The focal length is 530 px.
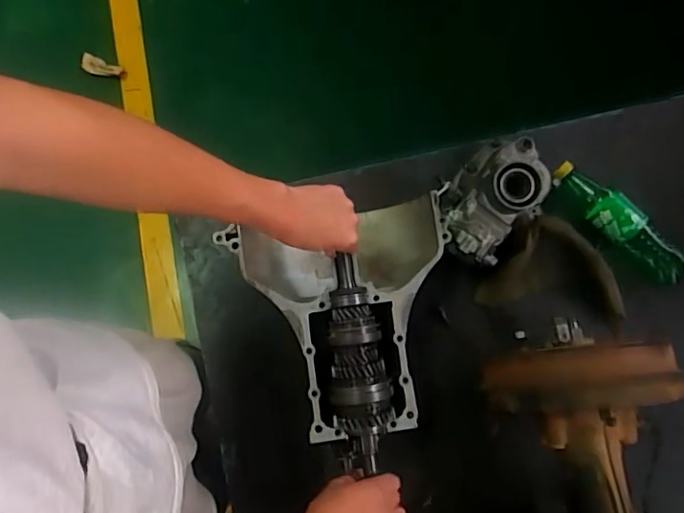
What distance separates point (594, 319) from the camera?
2.663 feet

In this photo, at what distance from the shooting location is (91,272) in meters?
1.463

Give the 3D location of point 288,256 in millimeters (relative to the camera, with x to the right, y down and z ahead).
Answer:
(-77, -1, 767)

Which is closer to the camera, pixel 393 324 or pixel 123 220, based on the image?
pixel 393 324

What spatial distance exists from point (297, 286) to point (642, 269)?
0.519 metres

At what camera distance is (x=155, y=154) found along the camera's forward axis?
1.442 ft

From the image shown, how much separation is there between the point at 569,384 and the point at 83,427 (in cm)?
46.5

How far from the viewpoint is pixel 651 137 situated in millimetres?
889

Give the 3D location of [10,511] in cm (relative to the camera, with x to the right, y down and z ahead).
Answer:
(-18.8, 14.5, 30.2)

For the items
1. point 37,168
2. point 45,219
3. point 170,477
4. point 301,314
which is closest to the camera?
point 37,168

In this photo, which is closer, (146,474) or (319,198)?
(146,474)

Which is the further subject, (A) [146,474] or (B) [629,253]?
(B) [629,253]

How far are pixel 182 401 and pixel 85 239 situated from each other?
930 millimetres

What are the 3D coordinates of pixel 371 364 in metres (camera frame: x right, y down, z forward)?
(0.036, 0.132, 0.652)

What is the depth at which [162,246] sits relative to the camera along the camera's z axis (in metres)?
1.394

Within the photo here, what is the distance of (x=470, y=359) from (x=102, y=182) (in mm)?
554

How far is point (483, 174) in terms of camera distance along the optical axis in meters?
0.781

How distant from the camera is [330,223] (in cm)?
59.7

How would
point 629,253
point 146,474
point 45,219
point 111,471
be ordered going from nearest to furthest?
1. point 111,471
2. point 146,474
3. point 629,253
4. point 45,219

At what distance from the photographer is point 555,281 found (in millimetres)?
795

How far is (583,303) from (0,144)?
76.0 centimetres

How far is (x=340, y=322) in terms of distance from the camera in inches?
25.78

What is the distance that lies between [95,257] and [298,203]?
107.3 centimetres
